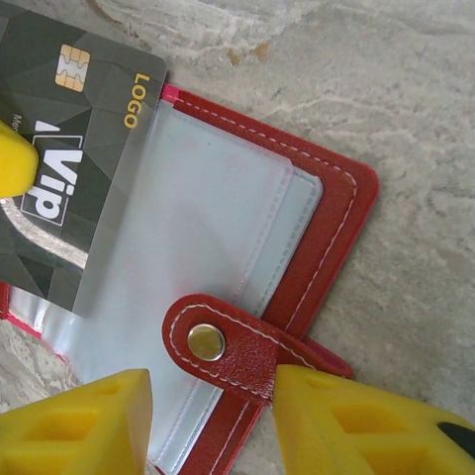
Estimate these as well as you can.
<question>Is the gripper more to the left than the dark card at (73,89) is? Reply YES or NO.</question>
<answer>NO</answer>
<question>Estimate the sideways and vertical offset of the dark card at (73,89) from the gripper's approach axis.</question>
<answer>left 1.6 in and up 2.5 in</answer>
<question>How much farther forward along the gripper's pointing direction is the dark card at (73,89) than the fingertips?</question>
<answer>about 1.9 in</answer>
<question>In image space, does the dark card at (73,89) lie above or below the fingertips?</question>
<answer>above</answer>
